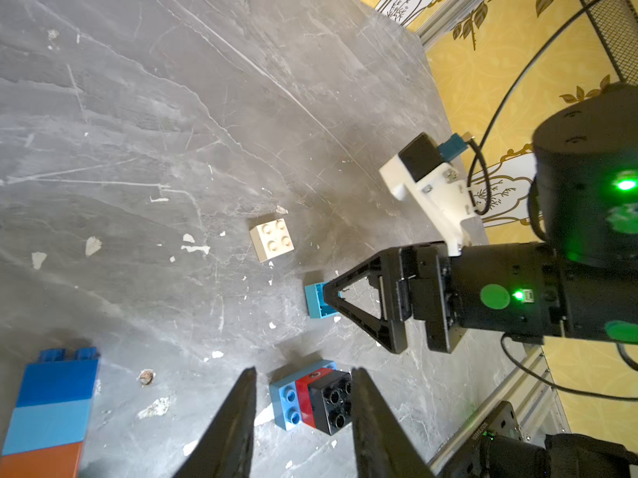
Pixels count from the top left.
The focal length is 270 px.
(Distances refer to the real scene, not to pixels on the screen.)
The segment joining the spot at (316, 246) and the spot at (90, 97) has a length of 24 cm.
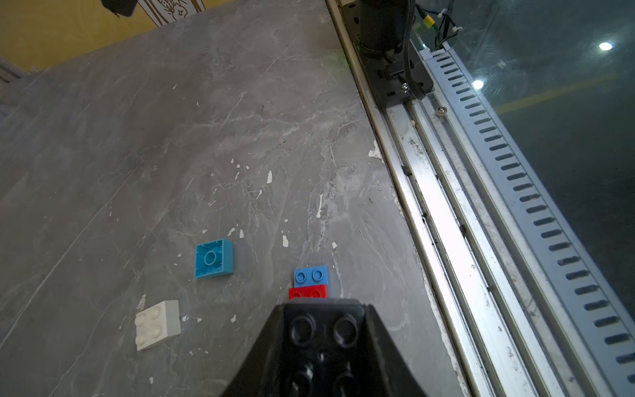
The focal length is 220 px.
The segment joining the spot at (499, 315) and the spot at (556, 354) has a length of 4 cm.
